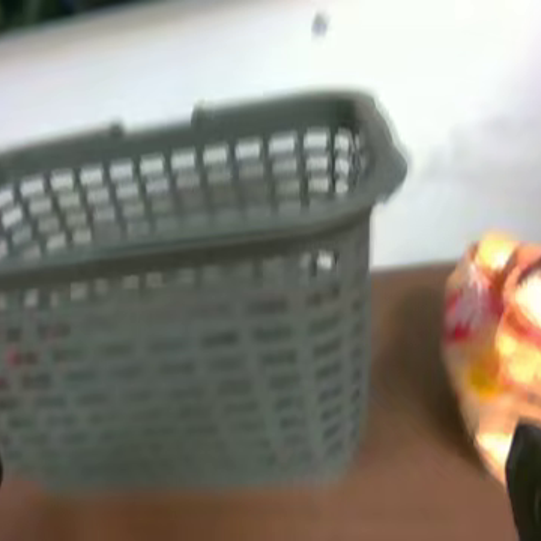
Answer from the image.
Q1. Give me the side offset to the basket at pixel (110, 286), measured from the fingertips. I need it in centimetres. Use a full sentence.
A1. Taken left-right from the claw, the basket at pixel (110, 286) is located 9 centimetres left.

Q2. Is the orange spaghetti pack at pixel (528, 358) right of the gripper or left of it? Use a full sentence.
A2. In the photo, the orange spaghetti pack at pixel (528, 358) is found to the right of the gripper.

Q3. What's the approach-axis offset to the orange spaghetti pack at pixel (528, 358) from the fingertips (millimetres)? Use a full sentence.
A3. Along where the gripper points, the separation between its tips and the orange spaghetti pack at pixel (528, 358) is 203 millimetres.

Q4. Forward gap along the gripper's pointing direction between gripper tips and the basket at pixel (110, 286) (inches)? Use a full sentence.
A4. Along the tool axis, the basket at pixel (110, 286) sits beyond the tool tip by 7 inches.

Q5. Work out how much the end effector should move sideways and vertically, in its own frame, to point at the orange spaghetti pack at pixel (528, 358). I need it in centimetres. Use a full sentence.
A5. It's 18 centimetres right and 12 centimetres down in the gripper's frame.

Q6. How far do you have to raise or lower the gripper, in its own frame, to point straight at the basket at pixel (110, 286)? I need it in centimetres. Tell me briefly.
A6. Shift 6 centimetres down.

